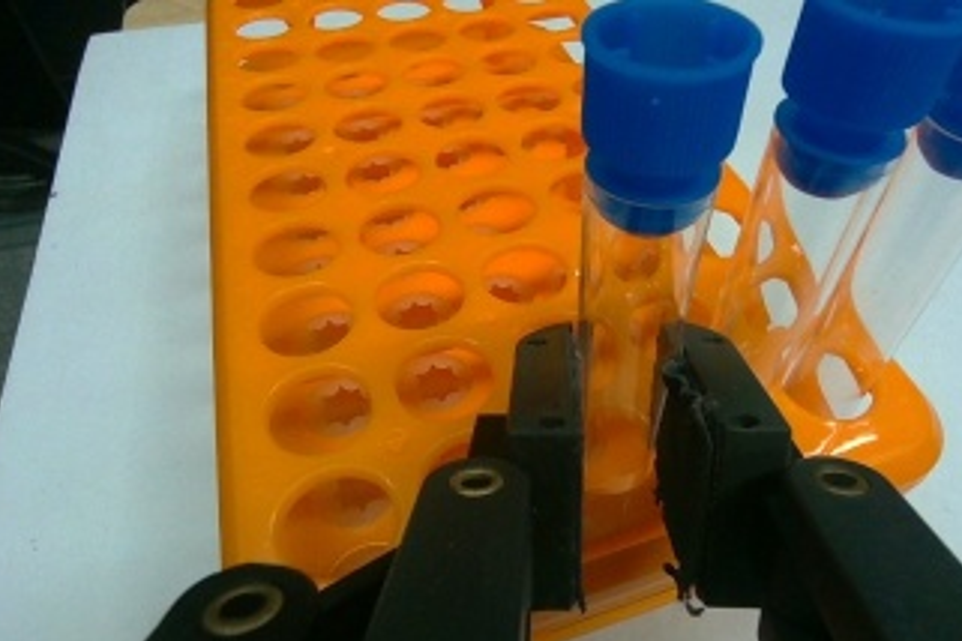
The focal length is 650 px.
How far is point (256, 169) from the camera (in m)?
0.160
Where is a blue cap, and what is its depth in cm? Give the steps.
Location: (669, 49)
Endpoints: (582, 118), (738, 118)
Apparent size = 738 - 582 = 156 px
Physical size ≈ 1.3 cm
Depth = focal length · physical size / apparent size = 650 · 1.3 / 156 = 5.4 cm
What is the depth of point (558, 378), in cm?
8.8
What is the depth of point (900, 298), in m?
0.101
